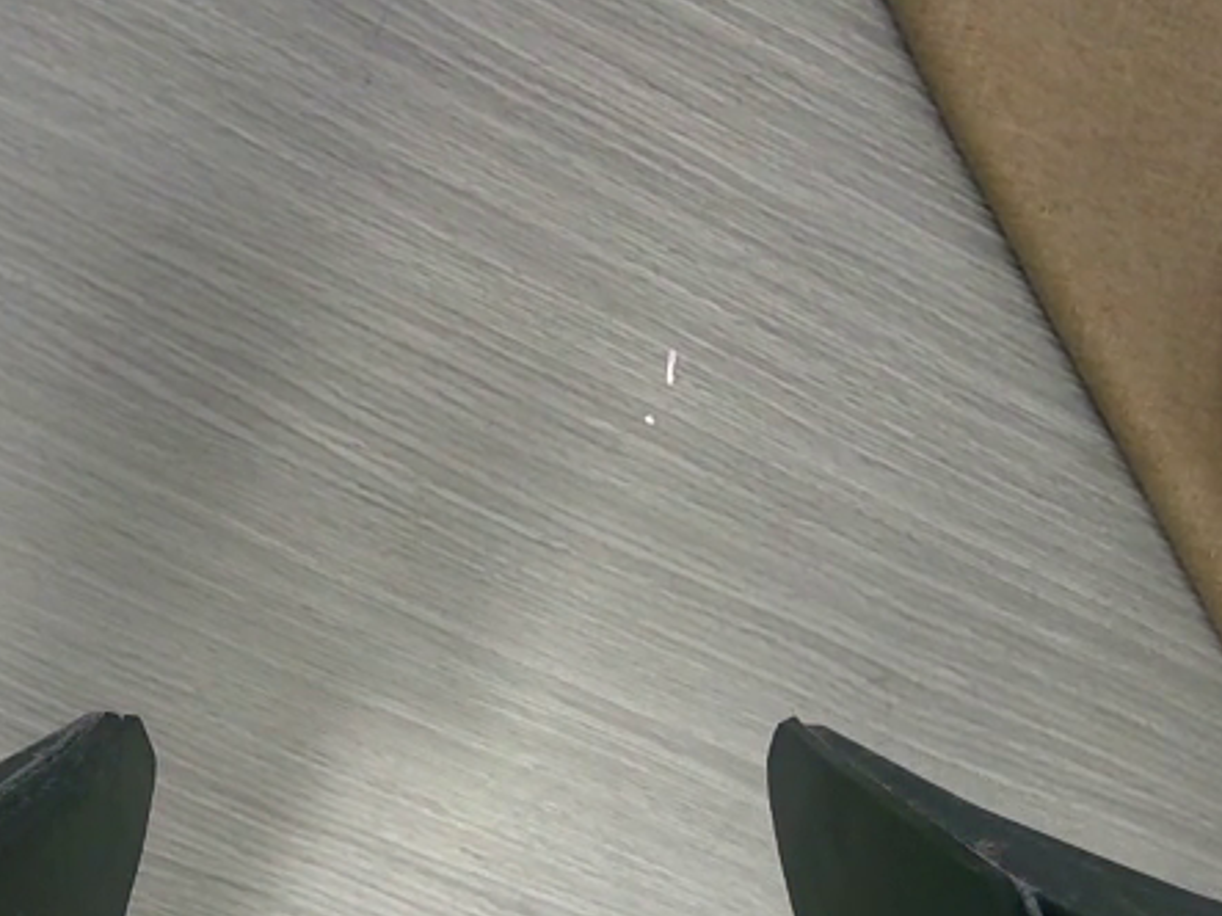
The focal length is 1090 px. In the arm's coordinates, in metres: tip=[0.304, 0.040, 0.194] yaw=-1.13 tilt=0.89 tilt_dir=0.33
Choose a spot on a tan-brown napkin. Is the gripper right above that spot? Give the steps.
Tan-brown napkin: at (1151, 106)
Where the gripper would land: (385, 671)
Offset right in the image ≈ 0.249 m
Offset up in the image ≈ 0.184 m
Image right, in the arm's axes = (cos(yaw), sin(yaw)) = (cos(-1.13), sin(-1.13)) = (0.427, -0.904)
Image up, in the arm's axes = (-sin(yaw), cos(yaw)) = (0.904, 0.427)
Move = offset right · image right + offset up · image up = 0.249 · (0.427, -0.904) + 0.184 · (0.904, 0.427) = (0.273, -0.147) m
New position = tip + move = (0.304, 0.040) + (0.273, -0.147) = (0.577, -0.107) m
Distance to move = √(0.273² + (-0.147)²) = 0.310 m
Lined up (within 0.02 m)? 0.310 ≥ 0.02, so no
